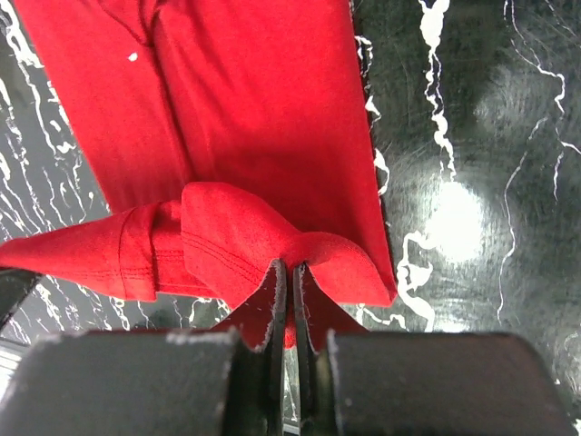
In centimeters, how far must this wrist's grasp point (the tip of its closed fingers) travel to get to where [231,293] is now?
5.6

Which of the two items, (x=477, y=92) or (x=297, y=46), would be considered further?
(x=297, y=46)

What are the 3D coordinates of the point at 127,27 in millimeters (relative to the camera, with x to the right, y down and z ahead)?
(-112, -131, 236)

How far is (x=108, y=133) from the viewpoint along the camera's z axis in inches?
11.37

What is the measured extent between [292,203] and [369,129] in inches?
2.90

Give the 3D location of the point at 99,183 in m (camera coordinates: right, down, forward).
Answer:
(-0.177, -0.035, 0.321)

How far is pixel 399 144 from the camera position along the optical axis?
213 mm

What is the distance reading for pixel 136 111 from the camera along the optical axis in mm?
269

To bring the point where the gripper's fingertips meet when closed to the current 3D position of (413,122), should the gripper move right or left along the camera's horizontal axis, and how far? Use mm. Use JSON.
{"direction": "right", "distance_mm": 71}

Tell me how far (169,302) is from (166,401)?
366mm

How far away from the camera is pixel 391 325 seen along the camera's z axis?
27.4 centimetres

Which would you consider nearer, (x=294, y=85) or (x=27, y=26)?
(x=294, y=85)

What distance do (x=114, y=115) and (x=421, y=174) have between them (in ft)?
0.770

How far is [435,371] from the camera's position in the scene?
0.105ft

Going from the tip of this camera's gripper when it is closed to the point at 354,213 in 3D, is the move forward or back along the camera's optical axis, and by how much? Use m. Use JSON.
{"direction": "forward", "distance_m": 0.090}

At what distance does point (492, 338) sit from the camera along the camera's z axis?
3.4 centimetres

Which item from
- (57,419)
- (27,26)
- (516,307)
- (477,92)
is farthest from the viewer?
(27,26)

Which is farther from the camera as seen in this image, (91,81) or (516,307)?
(91,81)

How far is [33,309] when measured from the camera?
19.62 inches

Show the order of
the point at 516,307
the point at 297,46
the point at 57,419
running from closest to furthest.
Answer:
1. the point at 57,419
2. the point at 297,46
3. the point at 516,307

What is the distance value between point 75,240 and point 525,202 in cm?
28.1

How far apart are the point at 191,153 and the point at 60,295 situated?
0.324 meters

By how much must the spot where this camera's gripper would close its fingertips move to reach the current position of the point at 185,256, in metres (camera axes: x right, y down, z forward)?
(-0.063, 0.001, 0.063)

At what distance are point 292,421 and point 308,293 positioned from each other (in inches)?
11.96

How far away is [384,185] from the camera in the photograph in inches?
8.96

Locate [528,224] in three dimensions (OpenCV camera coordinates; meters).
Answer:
(0.137, 0.002, 0.205)

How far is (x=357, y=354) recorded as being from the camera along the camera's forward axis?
1.29 inches
